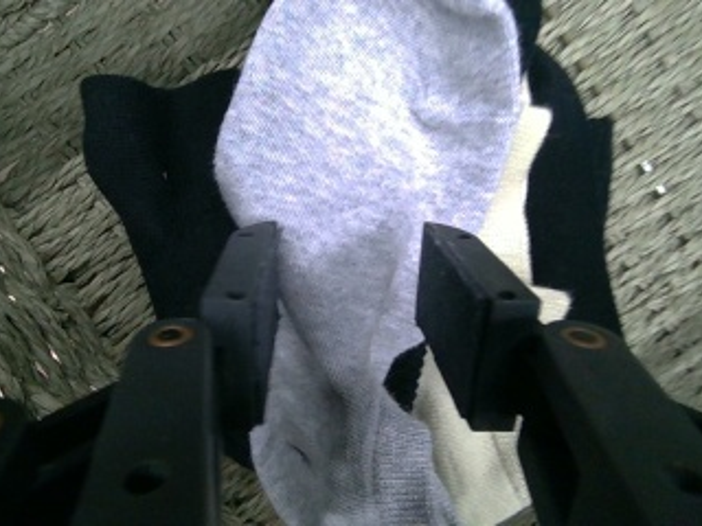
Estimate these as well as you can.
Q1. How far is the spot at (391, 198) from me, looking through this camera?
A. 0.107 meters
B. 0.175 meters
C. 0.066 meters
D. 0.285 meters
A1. A

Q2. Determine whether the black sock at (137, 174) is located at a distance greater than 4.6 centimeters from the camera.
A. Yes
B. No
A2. A

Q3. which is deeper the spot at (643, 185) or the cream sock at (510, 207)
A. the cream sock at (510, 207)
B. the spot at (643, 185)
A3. B

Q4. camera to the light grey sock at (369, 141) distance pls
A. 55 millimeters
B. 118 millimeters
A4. B

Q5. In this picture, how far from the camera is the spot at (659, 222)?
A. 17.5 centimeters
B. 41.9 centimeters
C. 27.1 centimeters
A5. A

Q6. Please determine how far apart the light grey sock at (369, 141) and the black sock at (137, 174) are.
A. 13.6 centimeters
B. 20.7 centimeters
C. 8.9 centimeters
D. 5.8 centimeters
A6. D

